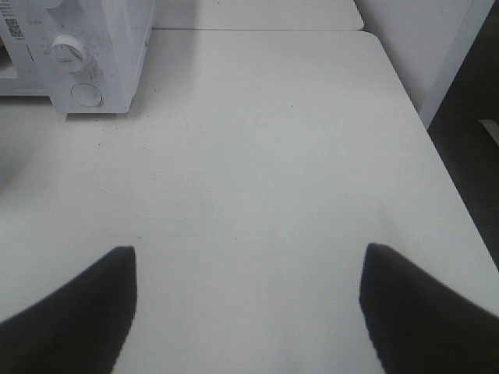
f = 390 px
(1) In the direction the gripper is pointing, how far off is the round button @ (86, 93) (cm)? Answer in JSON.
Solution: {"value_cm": 39.0}
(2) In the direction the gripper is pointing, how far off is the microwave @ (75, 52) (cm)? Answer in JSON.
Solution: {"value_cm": 34.5}
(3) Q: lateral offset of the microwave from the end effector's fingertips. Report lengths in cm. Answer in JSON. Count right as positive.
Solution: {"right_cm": -18.1}
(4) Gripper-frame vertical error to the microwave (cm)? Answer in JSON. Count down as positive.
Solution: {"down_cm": -4.1}
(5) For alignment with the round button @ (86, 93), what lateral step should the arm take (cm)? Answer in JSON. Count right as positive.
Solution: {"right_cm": -19.4}
